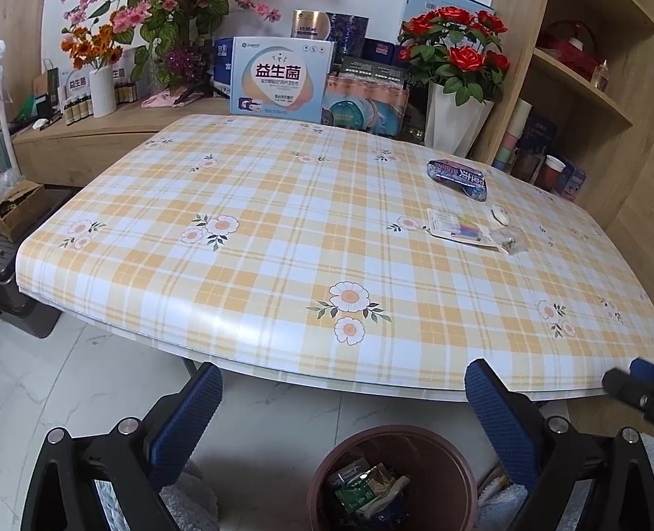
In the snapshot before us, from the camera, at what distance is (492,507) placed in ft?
1.247

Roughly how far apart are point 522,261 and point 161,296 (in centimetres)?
47.0

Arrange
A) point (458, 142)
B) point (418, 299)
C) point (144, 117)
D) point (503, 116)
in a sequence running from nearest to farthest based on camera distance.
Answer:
point (418, 299)
point (503, 116)
point (458, 142)
point (144, 117)

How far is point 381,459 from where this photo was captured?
1.624 feet

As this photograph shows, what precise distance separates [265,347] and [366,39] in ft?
2.985

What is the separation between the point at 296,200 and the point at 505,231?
338mm

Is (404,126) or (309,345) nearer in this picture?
(309,345)

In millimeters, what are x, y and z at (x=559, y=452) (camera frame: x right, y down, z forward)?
(56, 45, 45)

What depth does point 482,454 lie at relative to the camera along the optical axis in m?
0.603

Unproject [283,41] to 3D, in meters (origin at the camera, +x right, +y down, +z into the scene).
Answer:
(-0.120, -0.578, 0.612)

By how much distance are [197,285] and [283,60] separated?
0.670 meters

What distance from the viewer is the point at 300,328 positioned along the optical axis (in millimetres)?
256

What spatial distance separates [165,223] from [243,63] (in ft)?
1.958

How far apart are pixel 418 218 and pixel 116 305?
39.8 centimetres

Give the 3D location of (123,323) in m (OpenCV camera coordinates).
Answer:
(-0.207, 0.056, 0.250)

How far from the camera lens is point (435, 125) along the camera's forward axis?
673mm

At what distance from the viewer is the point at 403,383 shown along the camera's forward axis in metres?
0.244

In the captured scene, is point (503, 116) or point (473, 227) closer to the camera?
point (473, 227)

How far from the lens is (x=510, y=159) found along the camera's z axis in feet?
2.376

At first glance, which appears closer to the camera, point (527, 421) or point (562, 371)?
point (527, 421)

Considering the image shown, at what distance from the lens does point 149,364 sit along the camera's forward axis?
0.670 metres

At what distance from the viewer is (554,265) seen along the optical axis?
0.394 meters

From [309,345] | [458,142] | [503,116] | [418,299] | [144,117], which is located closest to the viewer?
[309,345]
